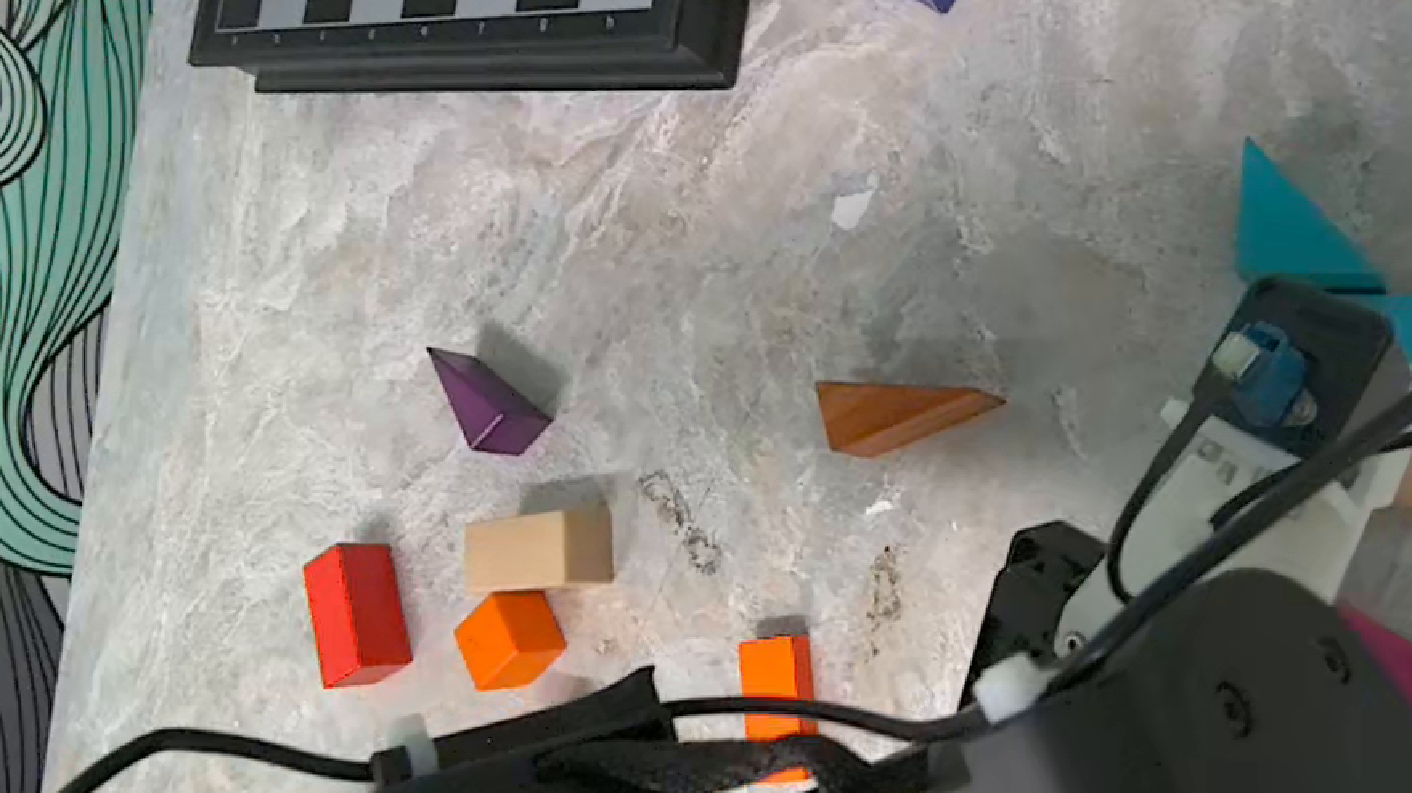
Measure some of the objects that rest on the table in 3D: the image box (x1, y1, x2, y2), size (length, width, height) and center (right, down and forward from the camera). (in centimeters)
1. wooden block: [466, 504, 614, 594]; [5.5, 2.8, 2.6]; [-6.7, 6.4, 47.1] cm
2. purple pyramid block: [429, 348, 551, 456]; [5.1, 2.6, 2.8]; [-9.6, 0.2, 50.3] cm

